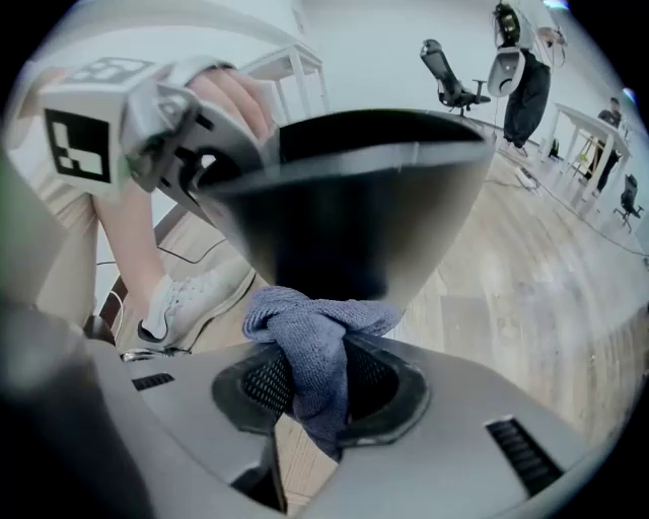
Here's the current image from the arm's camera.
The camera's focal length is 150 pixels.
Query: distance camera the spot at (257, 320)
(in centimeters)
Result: 7.9 centimeters
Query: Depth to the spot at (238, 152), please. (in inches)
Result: 3.3 inches
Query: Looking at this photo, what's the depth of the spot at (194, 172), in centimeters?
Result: 9.4 centimeters
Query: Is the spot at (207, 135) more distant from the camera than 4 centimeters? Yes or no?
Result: Yes
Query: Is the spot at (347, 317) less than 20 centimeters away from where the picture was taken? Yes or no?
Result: Yes
